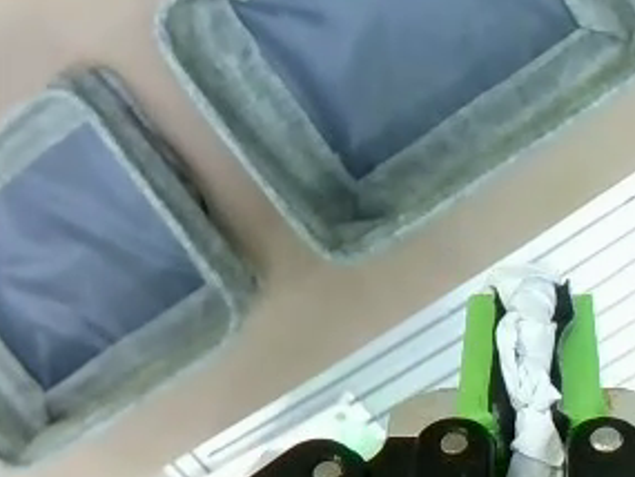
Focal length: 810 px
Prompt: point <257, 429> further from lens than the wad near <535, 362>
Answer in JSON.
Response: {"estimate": true}

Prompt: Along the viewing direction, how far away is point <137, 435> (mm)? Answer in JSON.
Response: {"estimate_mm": 723}

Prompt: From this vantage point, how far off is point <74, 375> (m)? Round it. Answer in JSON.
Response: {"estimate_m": 0.70}

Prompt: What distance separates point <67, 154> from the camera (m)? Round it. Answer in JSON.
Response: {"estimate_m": 0.62}

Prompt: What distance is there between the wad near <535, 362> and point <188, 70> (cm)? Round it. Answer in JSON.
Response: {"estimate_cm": 42}

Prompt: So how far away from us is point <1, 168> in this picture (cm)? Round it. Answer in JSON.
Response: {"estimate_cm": 63}

